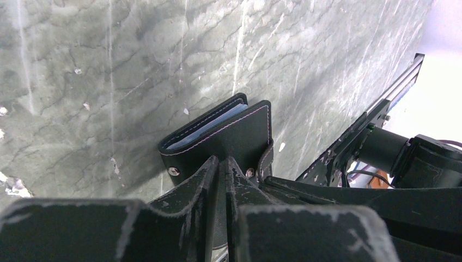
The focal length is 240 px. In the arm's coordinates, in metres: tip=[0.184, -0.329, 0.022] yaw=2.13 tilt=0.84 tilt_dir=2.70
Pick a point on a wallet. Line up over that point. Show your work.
Wallet: at (230, 132)
Going straight down, the gripper lands at: (202, 148)
Error right in the image: about 0.010 m
Error up in the image: about 0.015 m
Image right, in the arm's axes = (cos(yaw), sin(yaw)) = (cos(2.13), sin(2.13)) = (-0.531, 0.848)
Image up, in the arm's axes = (-sin(yaw), cos(yaw)) = (-0.848, -0.531)
Move = error right * image right + error up * image up = 0.010 * (-0.531, 0.848) + 0.015 * (-0.848, -0.531) = (-0.018, 0.001) m
Target = tip + move = (0.184, -0.329) + (-0.018, 0.001) = (0.166, -0.328) m
Length of the move = sqrt((-0.018)^2 + 0.001^2) = 0.018 m
Lined up already (within 0.02 m)? 0.018 < 0.02, so yes
